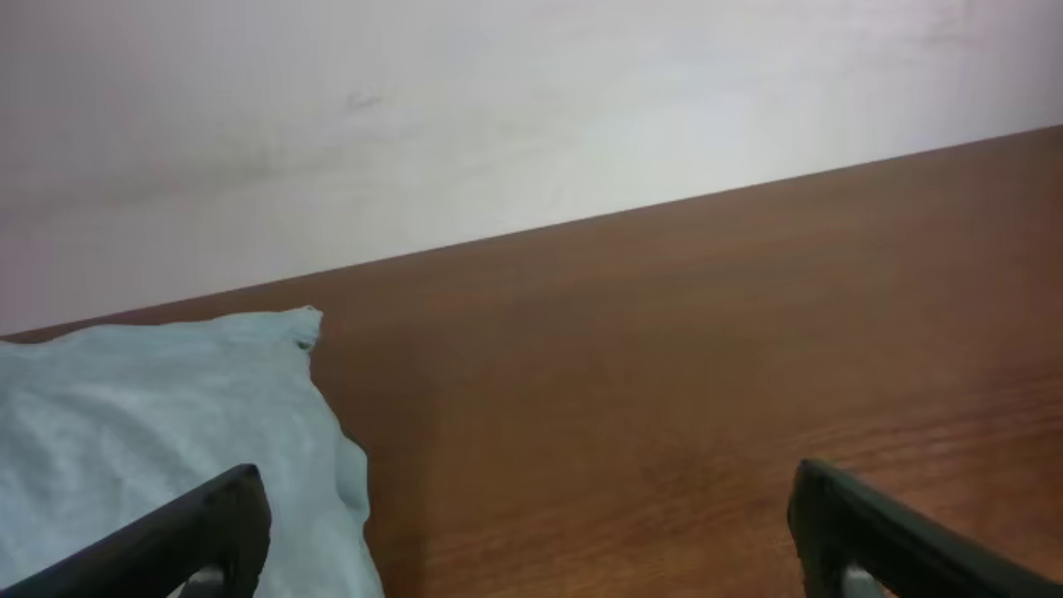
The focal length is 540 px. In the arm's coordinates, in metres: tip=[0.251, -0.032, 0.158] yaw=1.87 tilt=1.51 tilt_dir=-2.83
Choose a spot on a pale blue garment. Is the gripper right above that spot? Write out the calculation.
Pale blue garment: at (145, 406)
Spot straight below the gripper: below the image
Gap right in the image ≈ -0.175 m
Gap up in the image ≈ 0.111 m
Image right, in the arm's axes = (cos(yaw), sin(yaw)) = (cos(1.87), sin(1.87)) = (-0.295, 0.956)
Image up, in the arm's axes = (-sin(yaw), cos(yaw)) = (-0.956, -0.295)
Move = gap right * image right + gap up * image up = -0.175 * (-0.295, 0.956) + 0.111 * (-0.956, -0.295) = (-0.054, -0.200) m
New position = tip + move = (0.251, -0.032) + (-0.054, -0.200) = (0.197, -0.232) m
Distance to move = sqrt((-0.054)^2 + (-0.200)^2) = 0.207 m
Lined up (within 0.02 m)? 0.207 >= 0.02, so no
